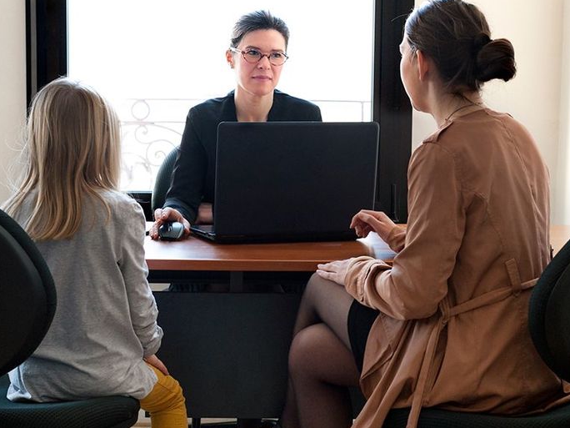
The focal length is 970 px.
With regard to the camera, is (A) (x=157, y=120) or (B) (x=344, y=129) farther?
(A) (x=157, y=120)

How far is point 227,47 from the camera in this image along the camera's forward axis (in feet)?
9.91

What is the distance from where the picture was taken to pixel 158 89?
10.8ft

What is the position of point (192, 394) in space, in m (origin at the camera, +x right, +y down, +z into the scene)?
(-0.23, 0.45, 2.39)

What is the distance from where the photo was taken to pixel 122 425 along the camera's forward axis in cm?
184

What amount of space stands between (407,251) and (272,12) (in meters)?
1.49

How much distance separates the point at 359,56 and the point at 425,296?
173 centimetres

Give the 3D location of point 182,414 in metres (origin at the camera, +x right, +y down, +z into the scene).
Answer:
(-0.22, 0.43, 2.08)

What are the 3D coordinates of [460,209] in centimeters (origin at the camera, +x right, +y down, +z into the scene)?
(31, -1, 170)

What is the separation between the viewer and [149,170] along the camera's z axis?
330cm

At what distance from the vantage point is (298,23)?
327cm

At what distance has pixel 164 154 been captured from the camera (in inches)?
130

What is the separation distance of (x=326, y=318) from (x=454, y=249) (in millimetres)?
470

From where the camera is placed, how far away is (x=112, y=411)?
1.80m

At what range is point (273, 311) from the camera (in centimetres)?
239

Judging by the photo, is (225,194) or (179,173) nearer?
(225,194)

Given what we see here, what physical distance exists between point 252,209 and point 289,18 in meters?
1.27

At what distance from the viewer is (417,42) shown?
1.84 metres

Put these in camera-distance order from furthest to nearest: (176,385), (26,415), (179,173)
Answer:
1. (179,173)
2. (176,385)
3. (26,415)

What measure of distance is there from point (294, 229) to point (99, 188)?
1.72 feet

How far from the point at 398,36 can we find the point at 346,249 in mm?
1259

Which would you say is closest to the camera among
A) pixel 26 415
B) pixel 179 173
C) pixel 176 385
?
pixel 26 415

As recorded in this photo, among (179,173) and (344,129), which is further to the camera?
(179,173)
